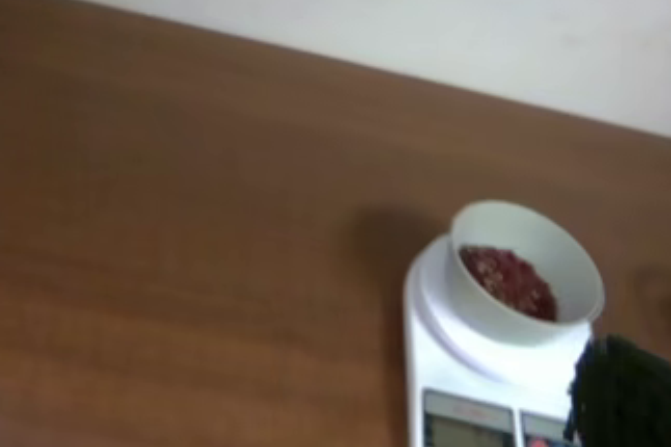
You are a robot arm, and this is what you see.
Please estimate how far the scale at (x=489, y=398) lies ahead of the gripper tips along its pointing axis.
277 mm
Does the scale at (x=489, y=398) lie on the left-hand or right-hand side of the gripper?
right
